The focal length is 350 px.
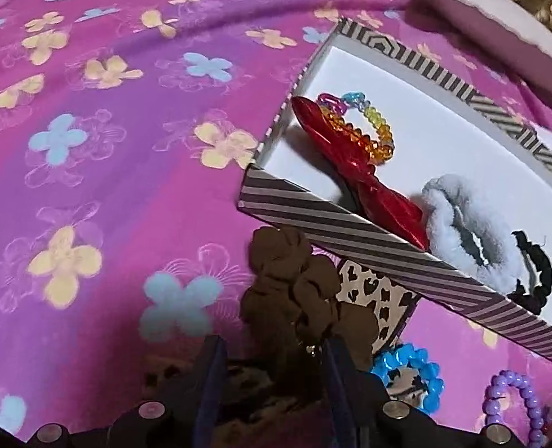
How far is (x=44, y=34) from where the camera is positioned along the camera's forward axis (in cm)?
20.8

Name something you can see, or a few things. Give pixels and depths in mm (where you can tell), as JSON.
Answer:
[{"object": "pink flowered cloth", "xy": [49, 158], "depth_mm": 173}, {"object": "brown scrunchie", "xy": [298, 288], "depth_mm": 147}, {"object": "striped box", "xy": [332, 214], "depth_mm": 160}, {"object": "rainbow bead bracelet", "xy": [365, 131]}]

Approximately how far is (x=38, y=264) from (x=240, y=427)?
0.402 ft

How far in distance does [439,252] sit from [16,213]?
0.240 m

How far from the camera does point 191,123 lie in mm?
212

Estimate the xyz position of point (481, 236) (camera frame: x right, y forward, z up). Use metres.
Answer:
(0.119, 0.176, -0.005)

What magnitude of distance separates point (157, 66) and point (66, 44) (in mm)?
82

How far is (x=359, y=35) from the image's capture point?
292 millimetres

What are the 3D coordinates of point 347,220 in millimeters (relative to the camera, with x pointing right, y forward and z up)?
(33, 159, 2)

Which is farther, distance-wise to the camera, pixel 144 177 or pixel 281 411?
pixel 144 177

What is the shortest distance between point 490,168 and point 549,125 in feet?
0.855

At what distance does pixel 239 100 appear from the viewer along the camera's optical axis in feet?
0.776

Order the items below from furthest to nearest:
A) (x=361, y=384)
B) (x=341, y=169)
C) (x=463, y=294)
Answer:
(x=341, y=169), (x=463, y=294), (x=361, y=384)

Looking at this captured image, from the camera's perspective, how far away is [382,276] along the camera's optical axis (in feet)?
0.603

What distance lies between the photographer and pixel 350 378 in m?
0.090

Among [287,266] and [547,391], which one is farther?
[547,391]

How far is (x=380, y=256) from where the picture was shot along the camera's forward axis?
0.565ft

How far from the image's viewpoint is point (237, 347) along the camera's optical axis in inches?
5.91
